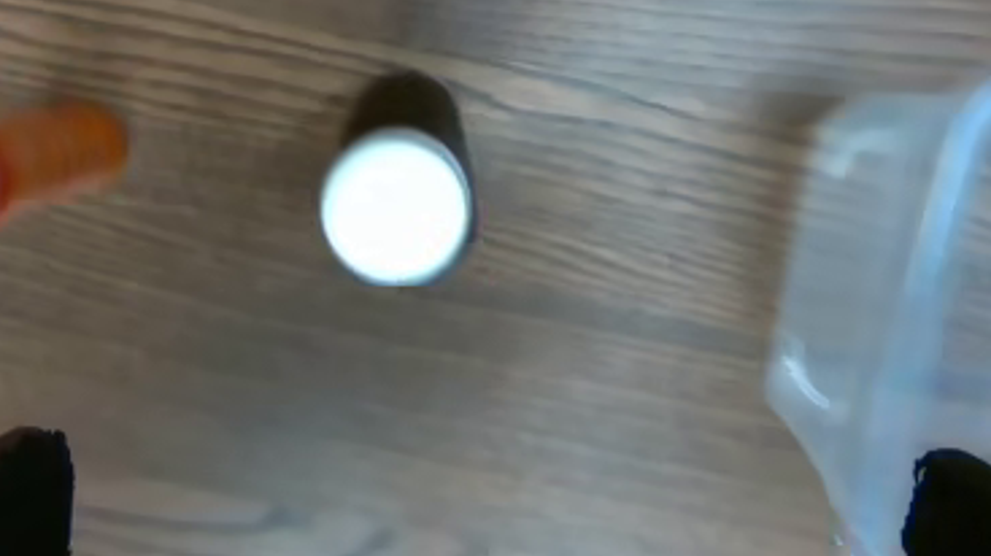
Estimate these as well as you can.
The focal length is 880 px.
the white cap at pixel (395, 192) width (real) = 3.0 cm
